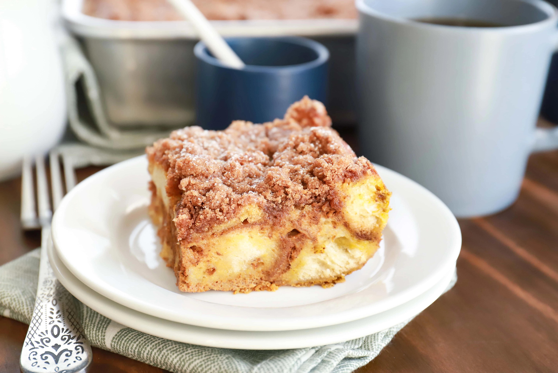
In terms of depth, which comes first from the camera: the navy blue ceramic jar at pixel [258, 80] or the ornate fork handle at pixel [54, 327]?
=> The ornate fork handle
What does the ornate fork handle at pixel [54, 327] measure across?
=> Around 0.019 meters
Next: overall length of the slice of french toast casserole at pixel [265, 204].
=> Around 0.093 meters
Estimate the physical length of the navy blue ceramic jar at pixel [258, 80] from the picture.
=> Around 0.072 meters
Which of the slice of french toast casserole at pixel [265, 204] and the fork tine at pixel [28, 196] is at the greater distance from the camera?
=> The fork tine
